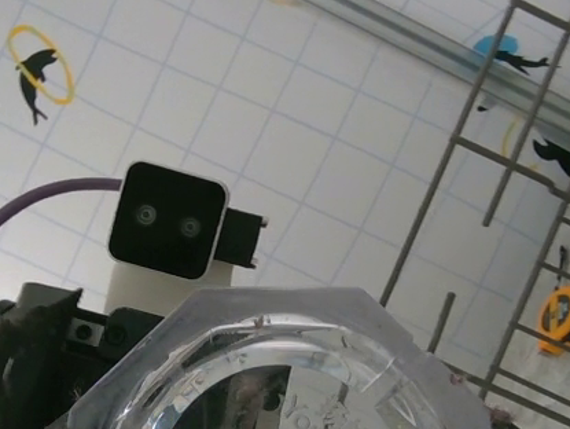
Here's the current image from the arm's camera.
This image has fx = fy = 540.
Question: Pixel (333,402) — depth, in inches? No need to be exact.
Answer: 3

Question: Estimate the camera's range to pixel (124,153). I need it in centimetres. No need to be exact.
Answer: 69

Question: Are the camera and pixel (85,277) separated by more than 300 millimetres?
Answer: Yes.

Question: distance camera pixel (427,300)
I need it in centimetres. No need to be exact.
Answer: 71

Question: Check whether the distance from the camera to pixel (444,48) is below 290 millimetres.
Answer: No.

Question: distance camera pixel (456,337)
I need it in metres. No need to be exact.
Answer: 0.71

